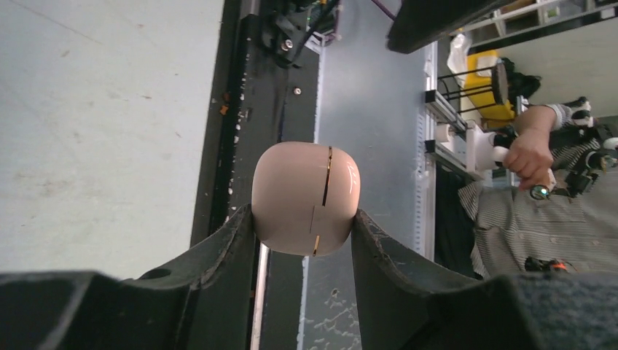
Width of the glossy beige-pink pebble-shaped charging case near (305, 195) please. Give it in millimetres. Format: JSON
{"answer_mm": 42}
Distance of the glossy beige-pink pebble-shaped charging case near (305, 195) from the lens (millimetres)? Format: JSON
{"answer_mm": 120}
